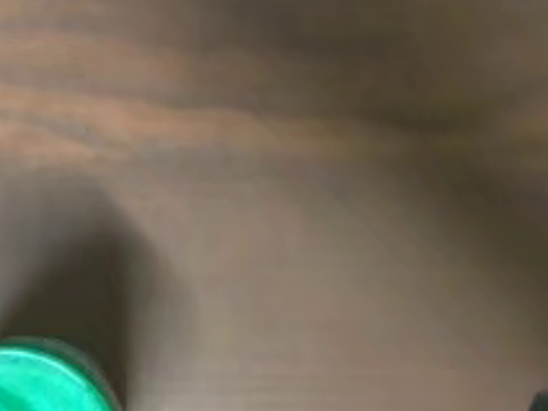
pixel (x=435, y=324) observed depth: 33.9cm
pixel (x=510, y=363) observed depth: 34.2cm
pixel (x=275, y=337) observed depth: 32.7cm
